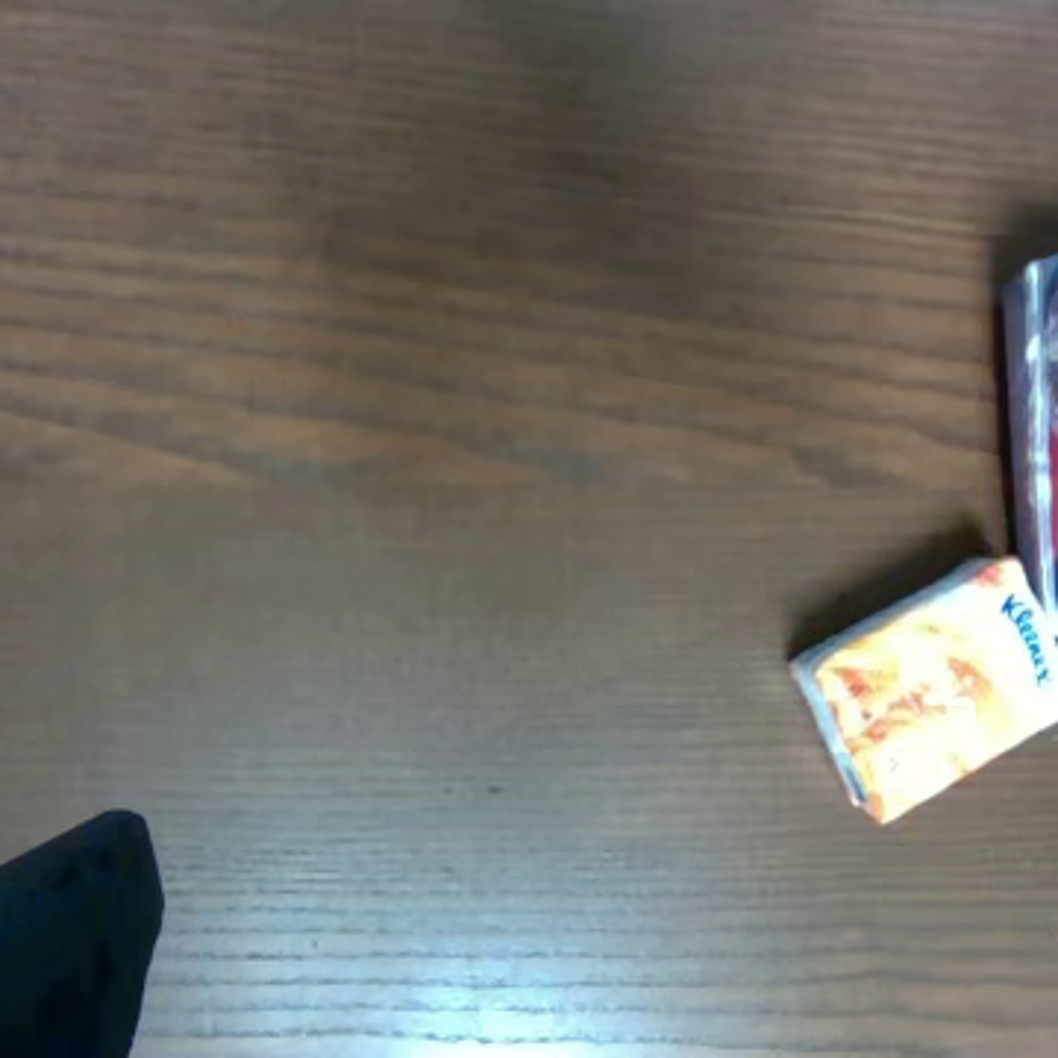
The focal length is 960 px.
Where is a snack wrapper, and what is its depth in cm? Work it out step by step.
Pixel: (936, 686)
Endpoints: (829, 746), (1044, 630)
Size in the image = √((1044 − 829)² + (746 − 630)²) = 244 px
True size ≈ 7.4 cm
Depth = focal length × true size / size in the image = 960 × 7.4 / 244 = 29.1 cm
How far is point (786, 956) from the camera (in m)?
0.297
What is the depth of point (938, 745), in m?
0.284
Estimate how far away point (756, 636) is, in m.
0.304
